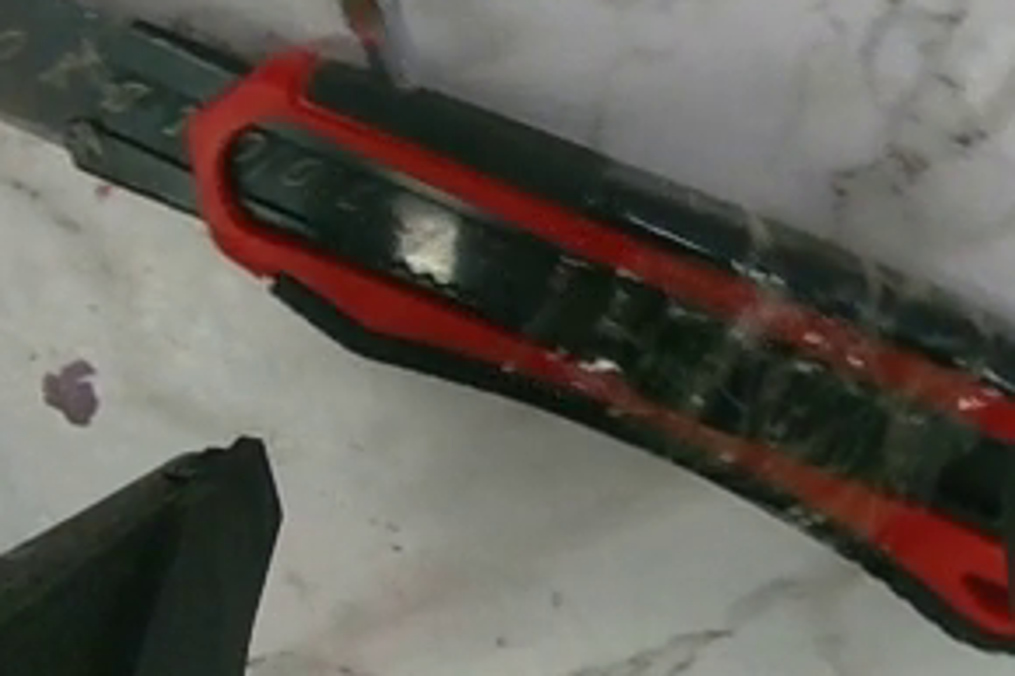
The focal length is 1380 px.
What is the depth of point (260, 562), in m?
0.149
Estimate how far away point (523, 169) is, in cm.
15.7
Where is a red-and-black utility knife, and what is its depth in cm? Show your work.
Pixel: (456, 243)
Edges: (484, 388), (595, 154)
Size in pixels = √((595 − 484)² + (388 − 154)²) = 259 px
Real size ≈ 3.0 cm
Distance from the camera = focal length × real size / size in pixels = 1380 × 3.0 / 259 = 16.0 cm
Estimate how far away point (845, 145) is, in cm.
17.6
